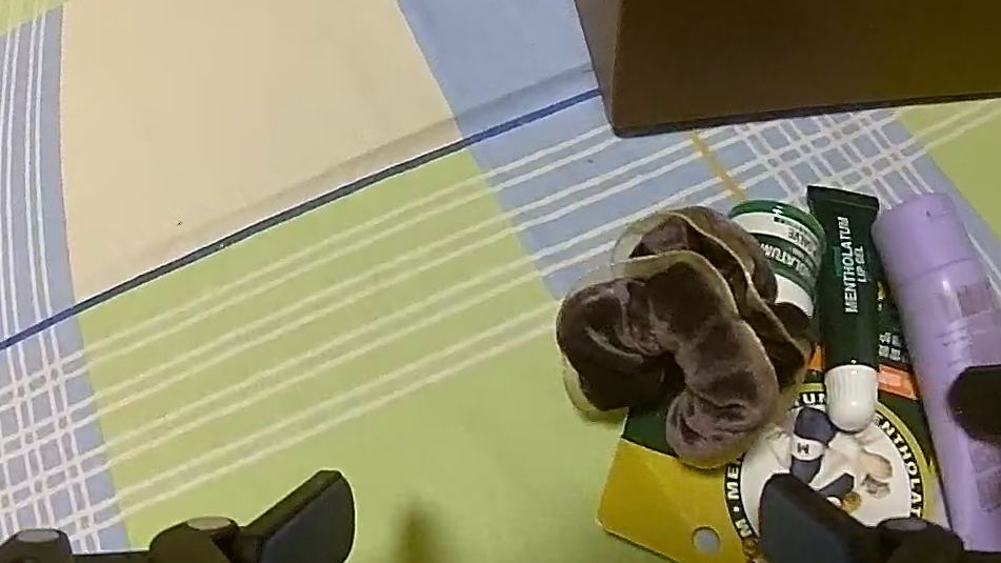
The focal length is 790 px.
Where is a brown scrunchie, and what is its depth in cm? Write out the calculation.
Pixel: (686, 324)
Edge pixels: (615, 264), (767, 423)
Size in the image = √((767 - 615)² + (423 - 264)²) = 220 px
Actual size ≈ 4.7 cm
Distance = focal length · actual size / size in the image = 790 · 4.7 / 220 = 16.9 cm
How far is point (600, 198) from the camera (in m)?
0.232
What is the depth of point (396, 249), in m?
0.223
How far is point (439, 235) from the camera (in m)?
0.225
